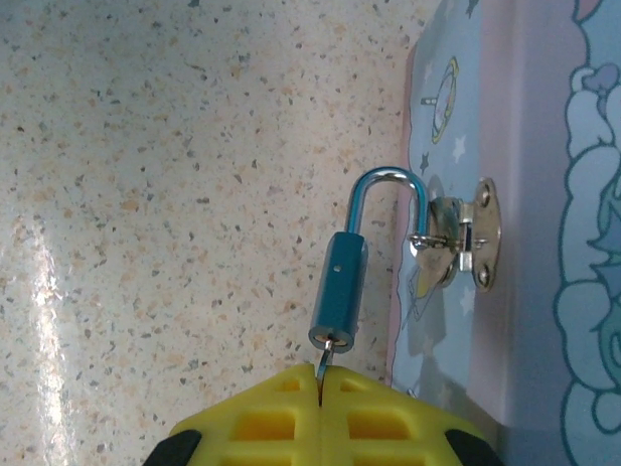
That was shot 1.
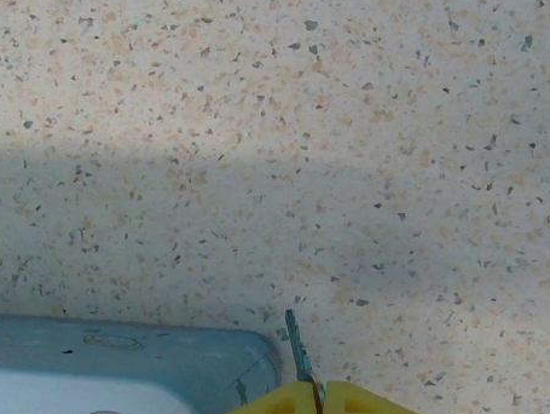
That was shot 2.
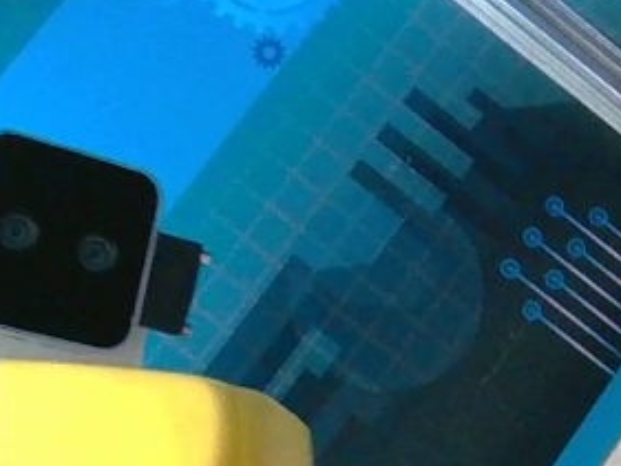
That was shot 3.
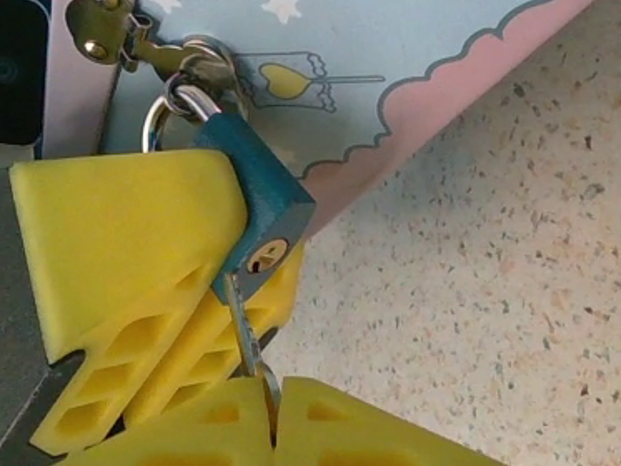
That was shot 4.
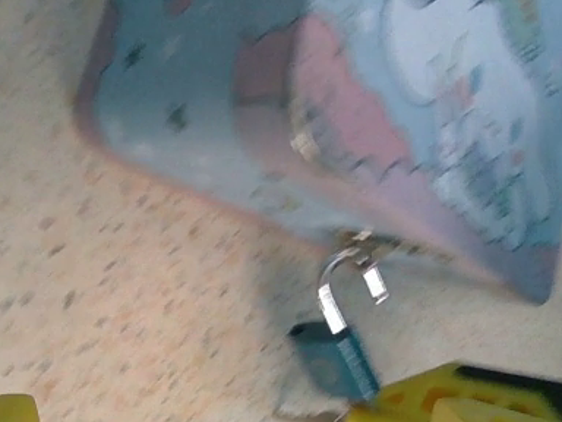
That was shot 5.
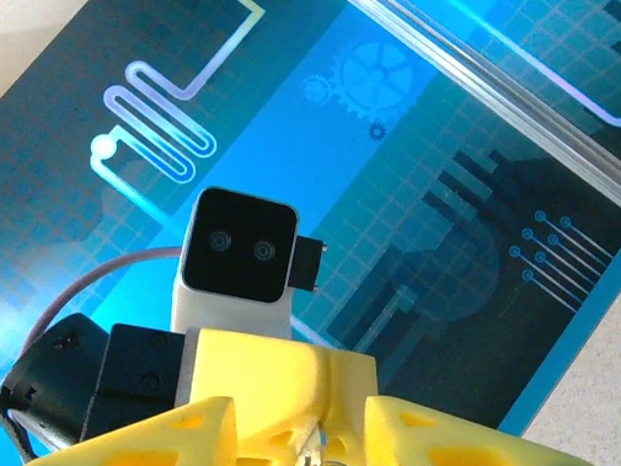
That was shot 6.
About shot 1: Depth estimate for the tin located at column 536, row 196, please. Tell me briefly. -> Depth: 6.3 centimeters.
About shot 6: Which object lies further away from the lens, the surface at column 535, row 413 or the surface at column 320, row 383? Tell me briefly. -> My answer is the surface at column 535, row 413.
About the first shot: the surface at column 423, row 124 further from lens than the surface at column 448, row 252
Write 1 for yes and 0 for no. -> 1
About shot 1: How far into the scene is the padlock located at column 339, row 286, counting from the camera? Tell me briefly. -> 8.8 centimeters or so.
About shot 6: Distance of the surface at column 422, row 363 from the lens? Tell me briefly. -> About 75.7 centimeters from the camera.
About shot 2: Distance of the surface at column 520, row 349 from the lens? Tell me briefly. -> About 14.0 centimeters.
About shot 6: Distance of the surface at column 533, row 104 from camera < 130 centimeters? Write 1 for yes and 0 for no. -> 1
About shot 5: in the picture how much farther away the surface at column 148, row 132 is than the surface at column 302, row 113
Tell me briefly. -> 2.7 centimeters farther.
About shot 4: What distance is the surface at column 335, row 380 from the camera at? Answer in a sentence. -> The camera is 28.9 centimeters from the surface at column 335, row 380.
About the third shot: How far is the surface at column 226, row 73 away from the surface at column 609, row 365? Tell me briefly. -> Around 44.1 centimeters.
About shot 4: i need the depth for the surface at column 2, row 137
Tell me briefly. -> The surface at column 2, row 137 sits about 16.4 centimeters away.
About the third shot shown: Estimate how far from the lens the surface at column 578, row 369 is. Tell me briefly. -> Estimated at 83.6 centimeters.
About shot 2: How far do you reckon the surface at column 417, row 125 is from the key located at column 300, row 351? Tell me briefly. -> Best guess: 8.3 centimeters.
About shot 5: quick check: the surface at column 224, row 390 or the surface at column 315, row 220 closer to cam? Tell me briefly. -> It's the surface at column 315, row 220.
